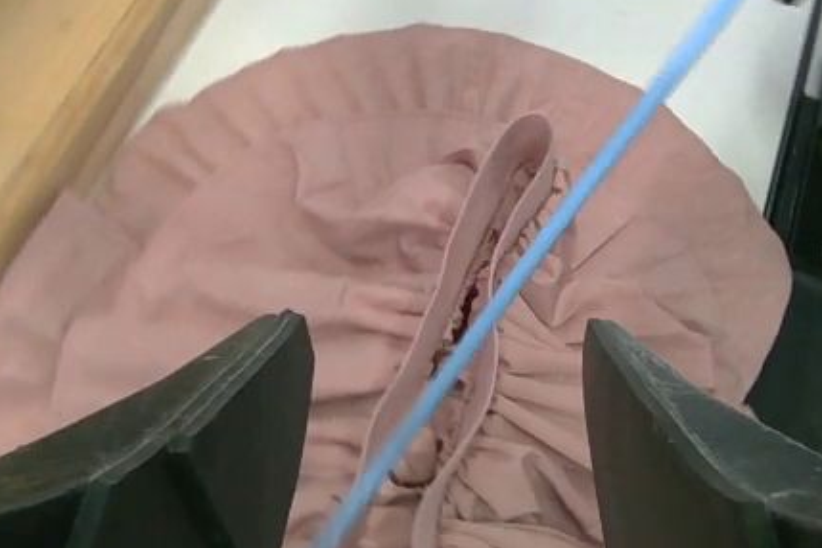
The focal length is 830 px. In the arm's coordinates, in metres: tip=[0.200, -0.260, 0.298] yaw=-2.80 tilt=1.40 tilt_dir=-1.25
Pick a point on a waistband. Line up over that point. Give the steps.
Waistband: at (489, 213)
Going straight down, the gripper lands at: (390, 537)
Gap right in the image: about 0.037 m
Gap up in the image: about 0.139 m
Image right, in the arm's axes = (cos(yaw), sin(yaw)) = (cos(-2.80), sin(-2.80)) = (-0.942, -0.335)
Image up, in the arm's axes = (-sin(yaw), cos(yaw)) = (0.335, -0.942)
Move = gap right * image right + gap up * image up = 0.037 * (-0.942, -0.335) + 0.139 * (0.335, -0.942) = (0.012, -0.143) m
New position = tip + move = (0.200, -0.260) + (0.012, -0.143) = (0.212, -0.403) m
Length of the move = sqrt(0.012^2 + (-0.143)^2) = 0.144 m
Already lined up (within 0.02 m)? 0.144 >= 0.02, so no
